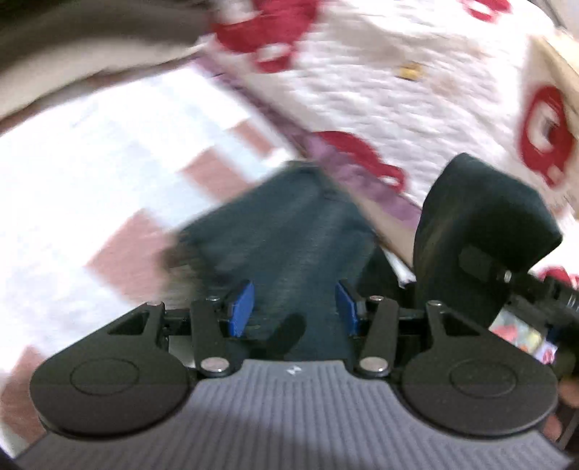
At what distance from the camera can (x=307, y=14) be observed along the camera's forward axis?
1.081ft

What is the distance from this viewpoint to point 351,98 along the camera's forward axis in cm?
40.0

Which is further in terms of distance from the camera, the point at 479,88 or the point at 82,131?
the point at 479,88

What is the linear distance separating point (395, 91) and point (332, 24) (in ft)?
0.491

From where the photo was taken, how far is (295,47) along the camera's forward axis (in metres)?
0.363

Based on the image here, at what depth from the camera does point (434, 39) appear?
316mm

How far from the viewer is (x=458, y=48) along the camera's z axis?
1.030 feet

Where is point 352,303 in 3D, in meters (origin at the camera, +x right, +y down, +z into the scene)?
(0.025, 0.034, 0.109)

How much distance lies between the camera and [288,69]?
0.386 m

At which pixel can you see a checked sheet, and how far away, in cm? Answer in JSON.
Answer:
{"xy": [108, 173], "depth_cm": 16.3}

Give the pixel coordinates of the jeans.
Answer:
(289, 238)

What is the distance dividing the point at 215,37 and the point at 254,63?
8.7cm

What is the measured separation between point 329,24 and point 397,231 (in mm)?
409

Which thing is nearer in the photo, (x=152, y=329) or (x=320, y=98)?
(x=152, y=329)

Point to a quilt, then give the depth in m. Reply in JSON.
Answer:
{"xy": [416, 90], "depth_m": 0.373}

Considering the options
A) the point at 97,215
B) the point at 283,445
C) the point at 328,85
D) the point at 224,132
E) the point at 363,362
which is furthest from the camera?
the point at 328,85

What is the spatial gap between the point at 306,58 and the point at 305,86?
0.157 ft

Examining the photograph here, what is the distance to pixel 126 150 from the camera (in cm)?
18.4

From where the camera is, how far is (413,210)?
1.607ft

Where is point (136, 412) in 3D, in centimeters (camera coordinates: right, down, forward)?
(-3.2, 3.9, 3.8)
